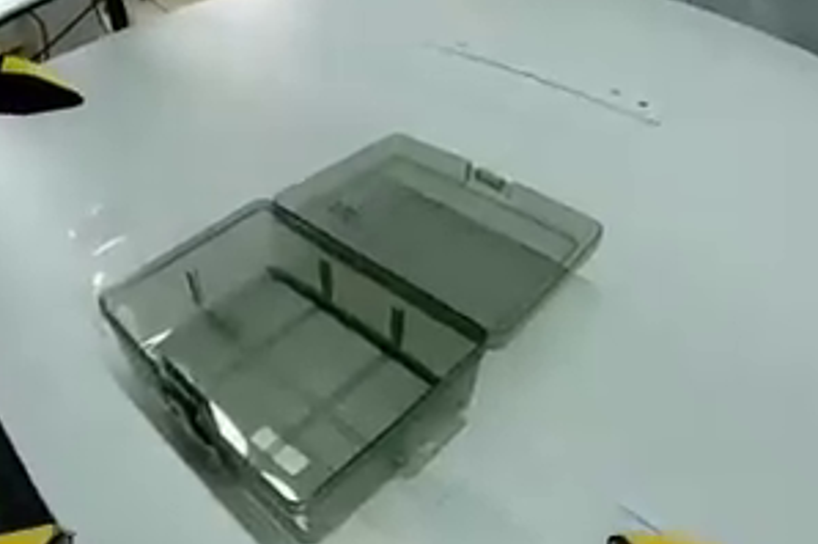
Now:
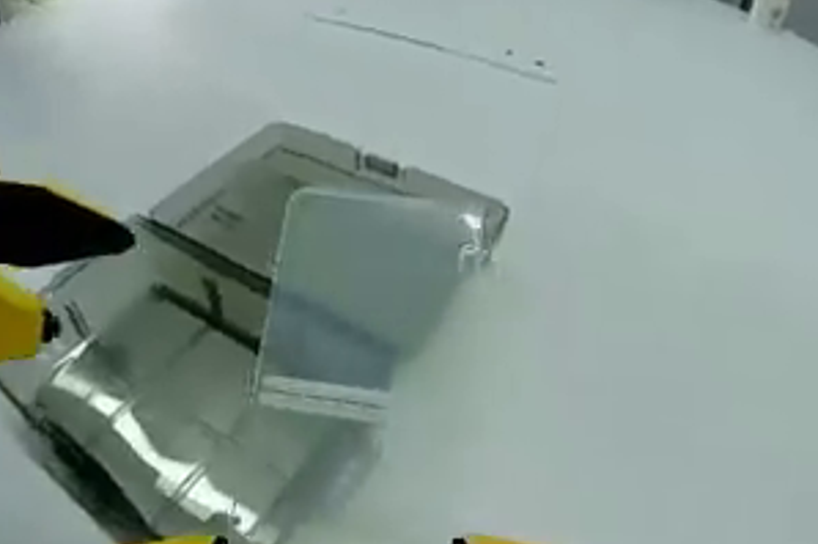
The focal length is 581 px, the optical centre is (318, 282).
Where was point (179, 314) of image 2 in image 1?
[291, 294]
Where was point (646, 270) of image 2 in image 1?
[727, 301]
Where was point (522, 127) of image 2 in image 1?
[624, 162]
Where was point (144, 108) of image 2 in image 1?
[270, 113]
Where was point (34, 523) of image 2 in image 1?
[127, 462]
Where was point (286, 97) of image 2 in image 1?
[405, 116]
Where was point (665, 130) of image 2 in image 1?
[758, 176]
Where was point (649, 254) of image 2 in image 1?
[731, 286]
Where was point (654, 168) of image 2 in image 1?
[744, 210]
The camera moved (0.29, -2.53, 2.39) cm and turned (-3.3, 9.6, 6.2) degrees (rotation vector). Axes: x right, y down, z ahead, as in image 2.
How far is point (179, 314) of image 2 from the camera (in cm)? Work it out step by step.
Match in image 1: (291, 294)
Lens distortion: small
Without the rotation = (291, 294) rotated by (3.3, -9.6, -6.2) degrees = (192, 269)
Parallax in y = 269 - 314 = -45 px
Pixels from centre = 269 - 282 = -13 px
Depth = (focal length * move down - pixels from centre * move ahead) / parallax = (581 * (-2.53) - (-13) * 2.39) / (-45) = (-1469.93 - (-31.07)) / (-45) = -1438.86 / (-45) = 32.0 cm
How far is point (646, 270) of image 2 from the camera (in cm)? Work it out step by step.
Match in image 1: (727, 301)
Lens distortion: too large to triangulate
Depth: about 32.0 cm
